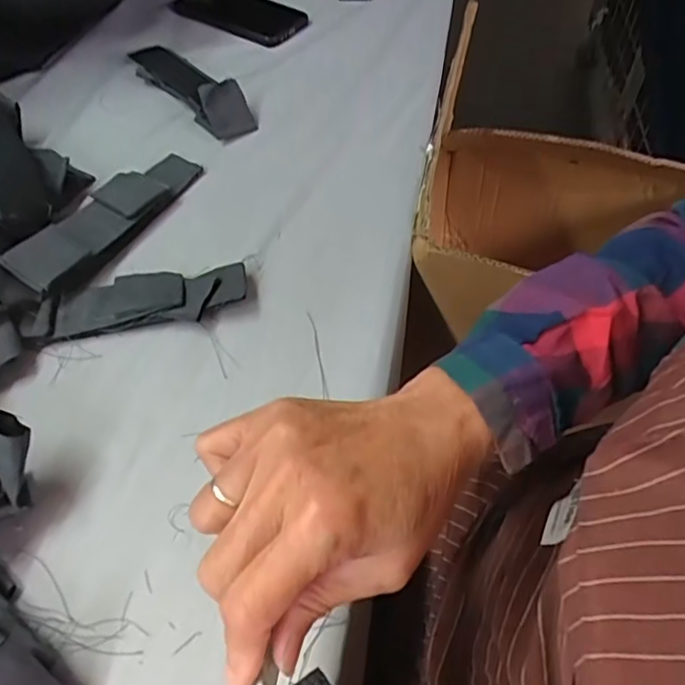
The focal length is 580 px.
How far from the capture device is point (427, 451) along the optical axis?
0.233 metres

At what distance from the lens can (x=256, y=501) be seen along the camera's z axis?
21.6cm

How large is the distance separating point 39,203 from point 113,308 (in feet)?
0.376

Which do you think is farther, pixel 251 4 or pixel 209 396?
pixel 251 4

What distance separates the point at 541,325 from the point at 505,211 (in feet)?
2.550

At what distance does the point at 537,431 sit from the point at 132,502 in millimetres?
256

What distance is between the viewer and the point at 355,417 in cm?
24.4

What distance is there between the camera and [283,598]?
199 millimetres

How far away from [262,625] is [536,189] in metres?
0.874

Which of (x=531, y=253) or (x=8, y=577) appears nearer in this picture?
(x=8, y=577)

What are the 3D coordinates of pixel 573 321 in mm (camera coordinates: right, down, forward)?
(109, -10, 276)

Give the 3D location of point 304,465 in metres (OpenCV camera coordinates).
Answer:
(-0.014, 0.045, 0.214)

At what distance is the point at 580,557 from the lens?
0.212 metres

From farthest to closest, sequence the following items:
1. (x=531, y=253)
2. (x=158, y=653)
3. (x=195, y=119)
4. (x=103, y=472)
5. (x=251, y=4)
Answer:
(x=531, y=253) > (x=251, y=4) > (x=195, y=119) > (x=103, y=472) > (x=158, y=653)

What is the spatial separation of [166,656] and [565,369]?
0.259 meters

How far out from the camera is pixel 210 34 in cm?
68.8

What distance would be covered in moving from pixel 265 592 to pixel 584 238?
998 millimetres

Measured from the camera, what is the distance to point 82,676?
31.1 cm

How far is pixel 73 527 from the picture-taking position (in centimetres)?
36.1

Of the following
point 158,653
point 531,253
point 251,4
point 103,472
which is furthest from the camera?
point 531,253

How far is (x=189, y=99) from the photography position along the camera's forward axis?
0.592 metres

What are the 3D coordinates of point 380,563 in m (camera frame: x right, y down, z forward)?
(0.014, 0.083, 0.219)
